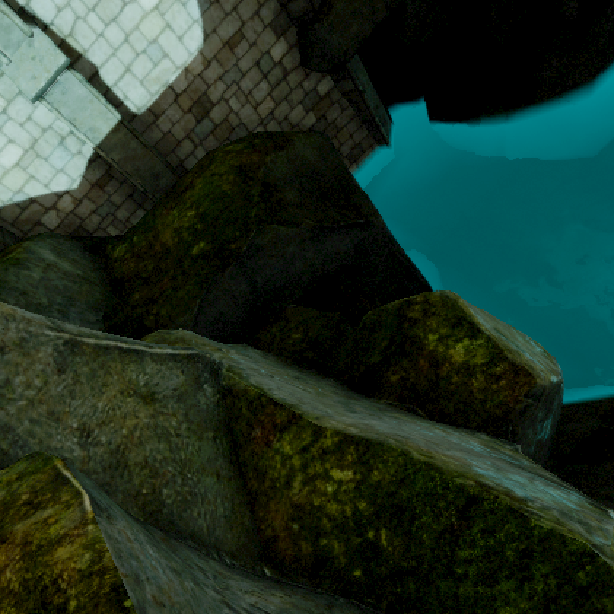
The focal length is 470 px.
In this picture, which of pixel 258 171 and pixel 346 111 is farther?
pixel 346 111

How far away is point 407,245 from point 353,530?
11.0m

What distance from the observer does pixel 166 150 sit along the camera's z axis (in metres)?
9.48

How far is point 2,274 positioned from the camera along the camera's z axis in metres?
6.22

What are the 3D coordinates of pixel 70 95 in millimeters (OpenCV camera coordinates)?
(-3879, -3451, 7380)

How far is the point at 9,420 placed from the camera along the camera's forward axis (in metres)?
2.48

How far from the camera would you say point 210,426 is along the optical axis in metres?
3.34

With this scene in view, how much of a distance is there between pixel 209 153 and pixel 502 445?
6890 mm

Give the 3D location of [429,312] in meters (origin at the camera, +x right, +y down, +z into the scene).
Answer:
(1.30, 0.08, 5.30)

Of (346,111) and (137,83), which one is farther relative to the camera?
(346,111)

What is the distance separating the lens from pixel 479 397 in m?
4.79

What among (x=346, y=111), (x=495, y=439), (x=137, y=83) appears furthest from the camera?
(x=346, y=111)

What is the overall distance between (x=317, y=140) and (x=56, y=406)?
744cm

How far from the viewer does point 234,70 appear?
9.32 m

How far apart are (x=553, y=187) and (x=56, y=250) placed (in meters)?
11.7

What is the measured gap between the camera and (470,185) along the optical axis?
44.0 ft

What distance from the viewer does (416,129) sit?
12957 mm

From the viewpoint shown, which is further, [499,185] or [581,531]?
[499,185]

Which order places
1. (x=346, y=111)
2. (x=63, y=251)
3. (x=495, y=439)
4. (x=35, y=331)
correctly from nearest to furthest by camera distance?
(x=35, y=331)
(x=495, y=439)
(x=63, y=251)
(x=346, y=111)

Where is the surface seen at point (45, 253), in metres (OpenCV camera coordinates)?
(-4.42, -0.91, 7.45)

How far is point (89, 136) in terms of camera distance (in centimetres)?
789

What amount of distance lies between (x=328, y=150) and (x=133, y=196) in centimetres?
413

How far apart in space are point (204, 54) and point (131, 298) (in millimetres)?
4915
